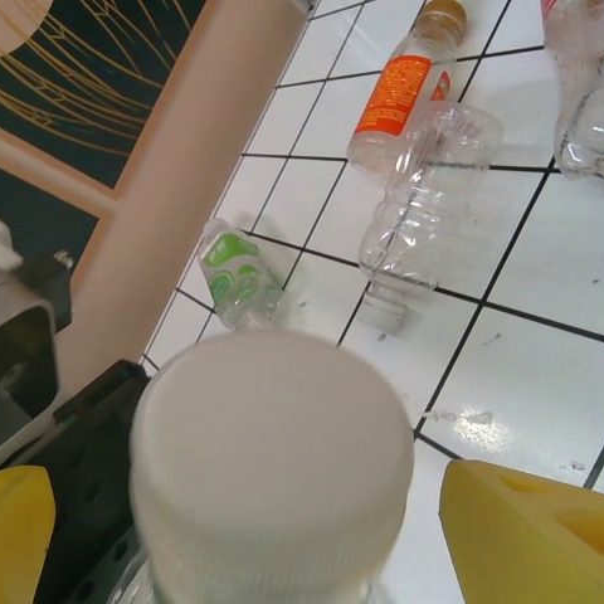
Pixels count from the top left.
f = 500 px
To center the bottle near (415,78) on the tool axis, the gripper moves 13.6 cm to the right and 6.0 cm up.
The axial distance from the jaws to the bottle near (415,78) is 35.2 cm.
